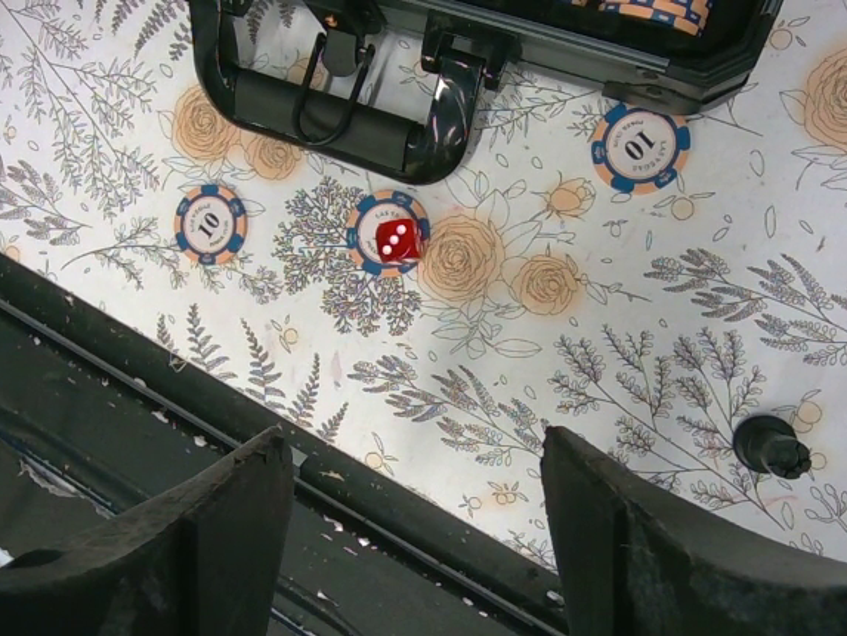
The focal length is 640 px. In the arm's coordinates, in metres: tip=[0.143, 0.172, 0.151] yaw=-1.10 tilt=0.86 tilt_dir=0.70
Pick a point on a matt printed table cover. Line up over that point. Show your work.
Matt printed table cover: at (807, 287)
Spot straight below the gripper: (503, 389)
Gap right in the picture ≈ 0.126 m
Gap up in the picture ≈ 0.044 m
Picture right, in the arm's axes = (cos(yaw), sin(yaw)) = (cos(-1.10), sin(-1.10)) = (0.454, -0.891)
Picture up, in the arm's axes = (-sin(yaw), cos(yaw)) = (0.891, 0.454)
Move = gap right * picture right + gap up * picture up = 0.126 * (0.454, -0.891) + 0.044 * (0.891, 0.454) = (0.096, -0.092) m
Goal = tip + move = (0.143, 0.172) + (0.096, -0.092) = (0.239, 0.080) m
Length of the move = sqrt(0.096^2 + (-0.092)^2) = 0.133 m
Lined up before moving (within 0.02 m)? 0.133 >= 0.02, so no
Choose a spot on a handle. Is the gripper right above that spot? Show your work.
Handle: at (411, 151)
Spot straight below the gripper: (503, 389)
Gap right in the picture ≈ -0.036 m
Gap up in the picture ≈ 0.104 m
Picture right, in the arm's axes = (cos(yaw), sin(yaw)) = (cos(-1.10), sin(-1.10)) = (0.454, -0.891)
Picture up, in the arm's axes = (-sin(yaw), cos(yaw)) = (0.891, 0.454)
Move = gap right * picture right + gap up * picture up = -0.036 * (0.454, -0.891) + 0.104 * (0.891, 0.454) = (0.076, 0.079) m
Goal = tip + move = (0.143, 0.172) + (0.076, 0.079) = (0.219, 0.251) m
Length of the move = sqrt(0.076^2 + 0.079^2) = 0.110 m
Lined up (within 0.02 m)? 0.110 >= 0.02, so no
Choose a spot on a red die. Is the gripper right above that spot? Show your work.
Red die: at (398, 237)
Spot straight below the gripper: (503, 389)
Gap right in the picture ≈ -0.042 m
Gap up in the picture ≈ 0.067 m
Picture right, in the arm's axes = (cos(yaw), sin(yaw)) = (cos(-1.10), sin(-1.10)) = (0.454, -0.891)
Picture up, in the arm's axes = (-sin(yaw), cos(yaw)) = (0.891, 0.454)
Move = gap right * picture right + gap up * picture up = -0.042 * (0.454, -0.891) + 0.067 * (0.891, 0.454) = (0.041, 0.068) m
Goal = tip + move = (0.143, 0.172) + (0.041, 0.068) = (0.184, 0.240) m
Length of the move = sqrt(0.041^2 + 0.068^2) = 0.079 m
Lined up (within 0.02 m)? 0.079 >= 0.02, so no
